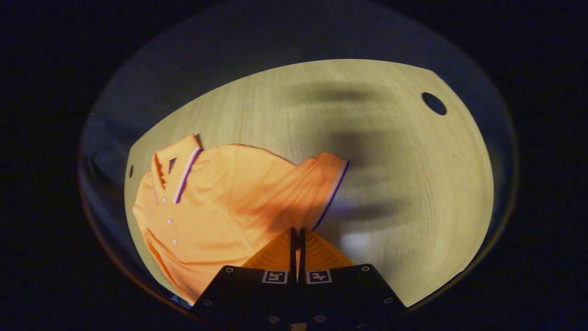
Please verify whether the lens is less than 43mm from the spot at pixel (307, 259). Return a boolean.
false

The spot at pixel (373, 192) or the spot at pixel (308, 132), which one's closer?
the spot at pixel (373, 192)

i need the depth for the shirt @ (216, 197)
171mm

